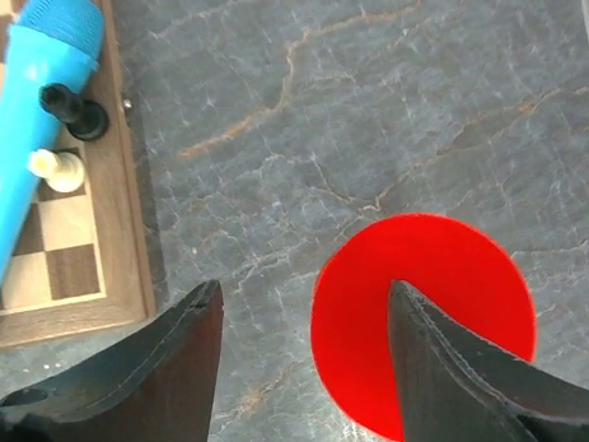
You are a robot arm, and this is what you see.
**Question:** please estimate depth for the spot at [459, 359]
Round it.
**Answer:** 9 cm.

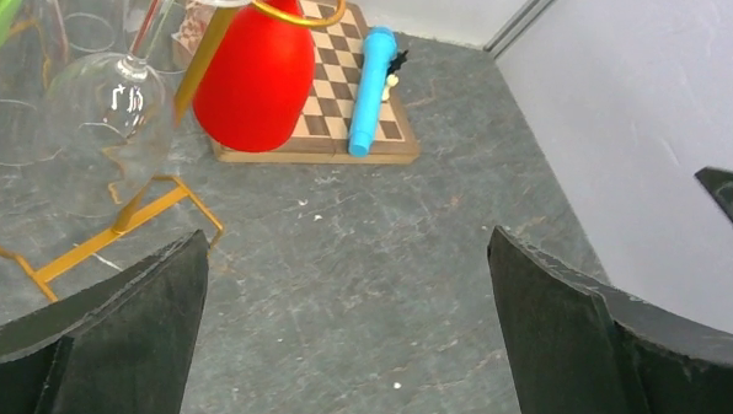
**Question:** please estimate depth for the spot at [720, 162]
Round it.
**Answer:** 78 cm.

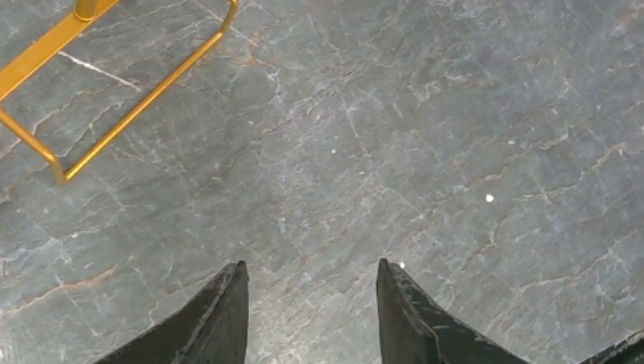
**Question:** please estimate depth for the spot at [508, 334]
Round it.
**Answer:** 44 cm.

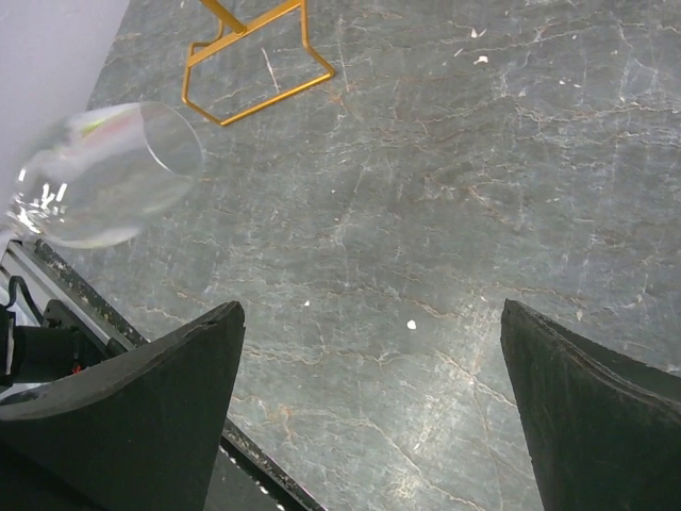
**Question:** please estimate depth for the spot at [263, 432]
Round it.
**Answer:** 38 cm.

